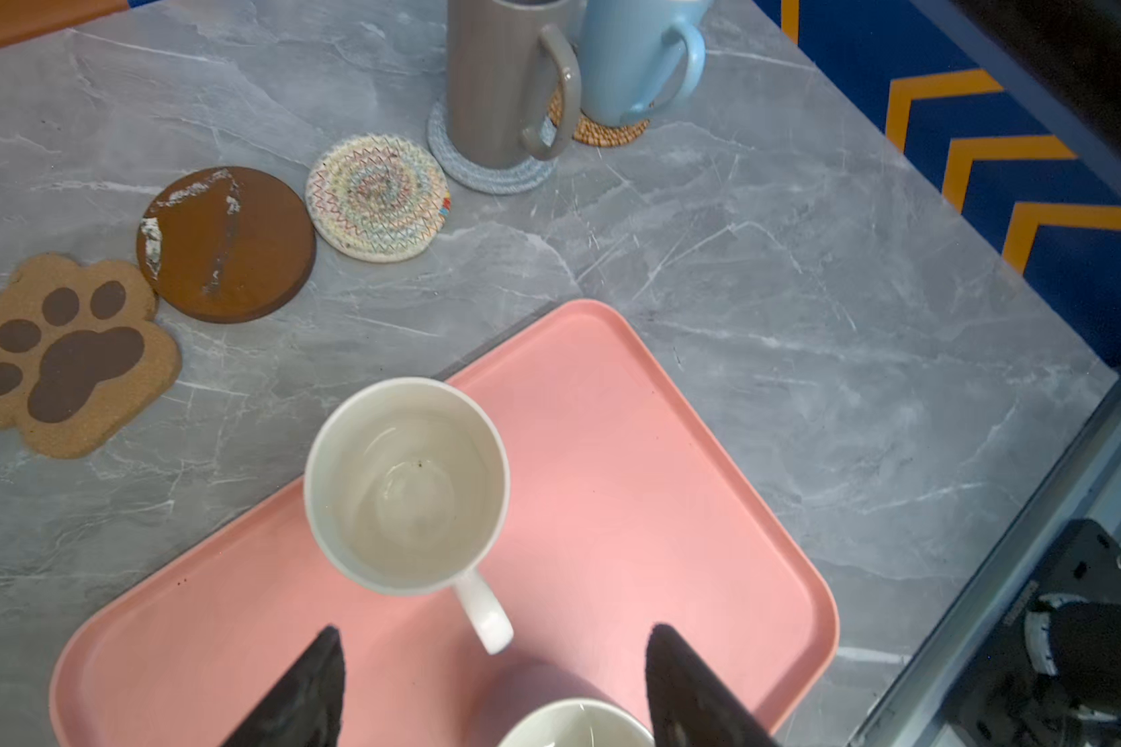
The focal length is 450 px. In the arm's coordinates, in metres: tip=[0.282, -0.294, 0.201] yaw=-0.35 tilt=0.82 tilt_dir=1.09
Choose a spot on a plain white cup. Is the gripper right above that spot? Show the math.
Plain white cup: pixel (426, 426)
Spot straight below the gripper: (448, 602)
Error right in the image ≈ -0.016 m
Error up in the image ≈ 0.079 m
Image right, in the arm's axes = (cos(yaw), sin(yaw)) = (cos(-0.35), sin(-0.35)) = (0.939, -0.343)
Image up, in the arm's axes = (-sin(yaw), cos(yaw)) = (0.343, 0.939)
Move = error right * image right + error up * image up = -0.016 * (0.939, -0.343) + 0.079 * (0.343, 0.939) = (0.012, 0.080) m
Goal = tip + move = (0.282, -0.294) + (0.012, 0.080) = (0.294, -0.214) m
Distance to move = sqrt(0.012^2 + 0.080^2) = 0.081 m
Lined up (within 0.02 m)? 0.081 >= 0.02, so no
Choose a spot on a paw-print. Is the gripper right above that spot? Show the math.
Paw-print: pixel (68, 359)
Spot straight below the gripper: (448, 602)
Error right in the image ≈ -0.231 m
Error up in the image ≈ 0.129 m
Image right, in the arm's axes = (cos(yaw), sin(yaw)) = (cos(-0.35), sin(-0.35)) = (0.939, -0.343)
Image up, in the arm's axes = (-sin(yaw), cos(yaw)) = (0.343, 0.939)
Move = error right * image right + error up * image up = -0.231 * (0.939, -0.343) + 0.129 * (0.343, 0.939) = (-0.173, 0.200) m
Goal = tip + move = (0.282, -0.294) + (-0.173, 0.200) = (0.109, -0.094) m
Distance to move = sqrt((-0.173)^2 + 0.200^2) = 0.264 m
Lined up (within 0.02 m)? 0.264 >= 0.02, so no
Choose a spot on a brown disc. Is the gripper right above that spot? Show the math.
Brown disc: pixel (225, 230)
Spot straight below the gripper: (448, 602)
Error right in the image ≈ -0.157 m
Error up in the image ≈ 0.218 m
Image right, in the arm's axes = (cos(yaw), sin(yaw)) = (cos(-0.35), sin(-0.35)) = (0.939, -0.343)
Image up, in the arm's axes = (-sin(yaw), cos(yaw)) = (0.343, 0.939)
Move = error right * image right + error up * image up = -0.157 * (0.939, -0.343) + 0.218 * (0.343, 0.939) = (-0.073, 0.259) m
Goal = tip + move = (0.282, -0.294) + (-0.073, 0.259) = (0.209, -0.035) m
Distance to move = sqrt((-0.073)^2 + 0.259^2) = 0.269 m
Lined up (within 0.02 m)? 0.269 >= 0.02, so no
